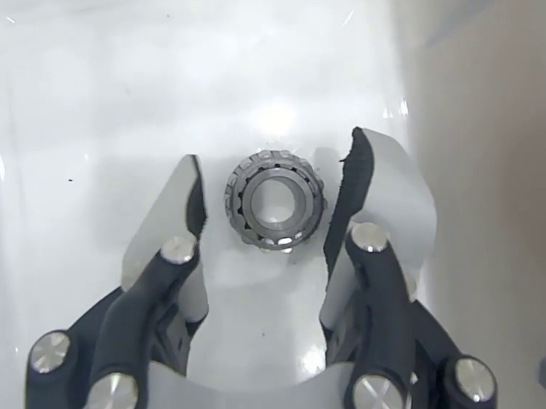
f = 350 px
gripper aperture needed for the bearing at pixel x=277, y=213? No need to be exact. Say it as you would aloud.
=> three centimetres
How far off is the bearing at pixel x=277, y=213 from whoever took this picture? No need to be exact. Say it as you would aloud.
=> thirteen centimetres
